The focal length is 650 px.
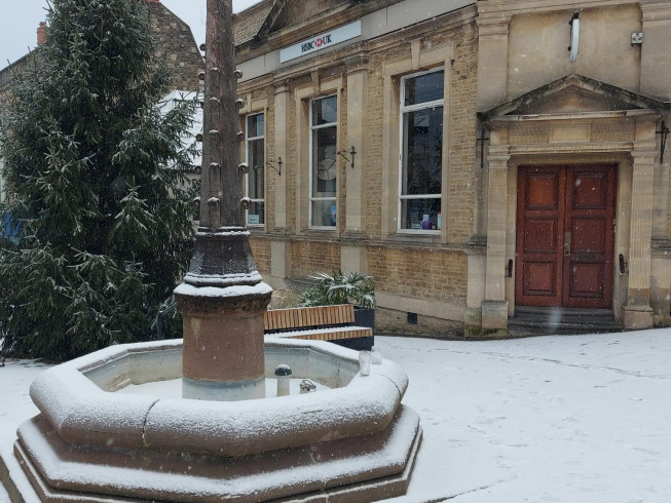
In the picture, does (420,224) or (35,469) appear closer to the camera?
(35,469)

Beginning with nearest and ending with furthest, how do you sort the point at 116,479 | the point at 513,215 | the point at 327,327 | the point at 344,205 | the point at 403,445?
the point at 116,479, the point at 403,445, the point at 327,327, the point at 513,215, the point at 344,205

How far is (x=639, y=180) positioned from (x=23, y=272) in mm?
9736

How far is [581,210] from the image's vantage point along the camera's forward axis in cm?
1143

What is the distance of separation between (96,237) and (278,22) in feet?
28.1

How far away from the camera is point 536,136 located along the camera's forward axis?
1094 cm

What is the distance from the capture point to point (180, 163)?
11.1 metres

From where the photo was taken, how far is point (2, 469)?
4759 mm

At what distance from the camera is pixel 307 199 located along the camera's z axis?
15957 millimetres

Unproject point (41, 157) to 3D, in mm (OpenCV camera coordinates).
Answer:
(-4737, -1521, 10165)

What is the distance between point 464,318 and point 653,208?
338 cm

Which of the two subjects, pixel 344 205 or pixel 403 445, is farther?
pixel 344 205

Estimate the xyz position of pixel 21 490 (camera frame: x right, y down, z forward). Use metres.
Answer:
(-2.15, 1.64, 4.25)

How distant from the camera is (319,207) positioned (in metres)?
15.8

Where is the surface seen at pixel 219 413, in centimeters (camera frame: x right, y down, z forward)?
(-73, 101, 401)

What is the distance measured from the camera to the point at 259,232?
17.9 metres

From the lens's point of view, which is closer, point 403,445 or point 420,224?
point 403,445

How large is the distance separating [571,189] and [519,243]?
1224mm

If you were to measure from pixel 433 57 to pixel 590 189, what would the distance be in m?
3.61

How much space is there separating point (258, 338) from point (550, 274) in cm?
751

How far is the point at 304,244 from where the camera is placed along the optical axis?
52.3ft

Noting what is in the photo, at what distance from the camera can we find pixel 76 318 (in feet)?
31.1

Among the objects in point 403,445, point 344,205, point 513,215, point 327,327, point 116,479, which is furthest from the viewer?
point 344,205
